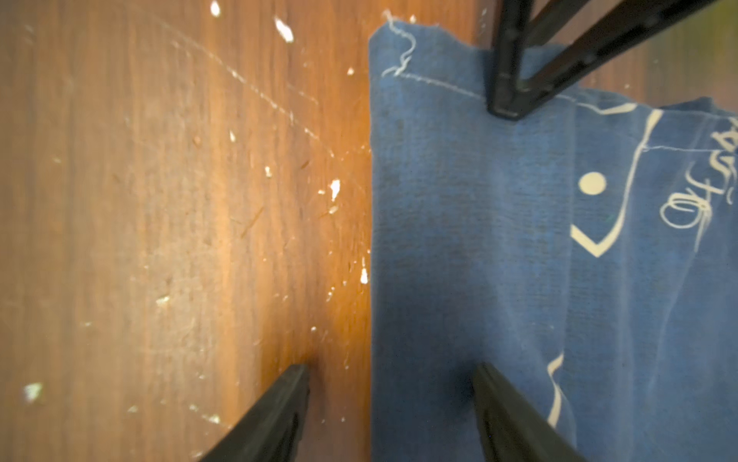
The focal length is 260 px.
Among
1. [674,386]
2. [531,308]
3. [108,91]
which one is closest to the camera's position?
[108,91]

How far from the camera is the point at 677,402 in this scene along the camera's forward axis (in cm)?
13.8

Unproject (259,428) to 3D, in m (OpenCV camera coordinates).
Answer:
(-0.029, 0.046, 0.064)

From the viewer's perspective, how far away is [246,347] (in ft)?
0.32

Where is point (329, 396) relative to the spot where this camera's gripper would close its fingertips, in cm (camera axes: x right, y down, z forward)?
(-2.4, 1.3, 1.3)

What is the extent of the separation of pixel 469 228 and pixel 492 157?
0.105 feet

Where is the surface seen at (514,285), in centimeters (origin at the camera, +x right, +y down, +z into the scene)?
(6.1, 2.2, 11.3)

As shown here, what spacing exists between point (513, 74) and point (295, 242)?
10.3 centimetres

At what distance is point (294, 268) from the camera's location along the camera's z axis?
0.10 meters

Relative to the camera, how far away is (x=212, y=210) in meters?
0.10

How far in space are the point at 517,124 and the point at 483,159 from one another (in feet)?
0.08

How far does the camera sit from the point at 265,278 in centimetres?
10.0

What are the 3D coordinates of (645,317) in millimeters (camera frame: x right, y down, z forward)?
(139, 41, 133)

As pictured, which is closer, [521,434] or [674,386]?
[521,434]

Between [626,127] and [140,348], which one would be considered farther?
[626,127]

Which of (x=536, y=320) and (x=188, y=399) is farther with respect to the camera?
(x=536, y=320)

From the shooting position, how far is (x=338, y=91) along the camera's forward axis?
109 mm

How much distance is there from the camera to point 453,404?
105mm

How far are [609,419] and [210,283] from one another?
7.41 inches

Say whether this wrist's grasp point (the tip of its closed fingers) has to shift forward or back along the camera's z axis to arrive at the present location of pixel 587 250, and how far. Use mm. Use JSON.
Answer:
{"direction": "forward", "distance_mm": 29}

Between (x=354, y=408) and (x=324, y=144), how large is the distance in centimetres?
10.5

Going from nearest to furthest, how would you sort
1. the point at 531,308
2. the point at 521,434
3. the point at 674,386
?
the point at 521,434 < the point at 531,308 < the point at 674,386

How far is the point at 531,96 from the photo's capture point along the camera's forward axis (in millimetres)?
101

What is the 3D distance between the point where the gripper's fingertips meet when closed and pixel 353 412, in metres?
0.03

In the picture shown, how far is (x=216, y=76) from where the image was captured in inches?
3.80

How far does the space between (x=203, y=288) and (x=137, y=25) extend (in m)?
0.09

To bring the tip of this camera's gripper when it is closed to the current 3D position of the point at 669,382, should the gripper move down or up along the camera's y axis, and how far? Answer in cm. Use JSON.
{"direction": "down", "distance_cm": 2.4}
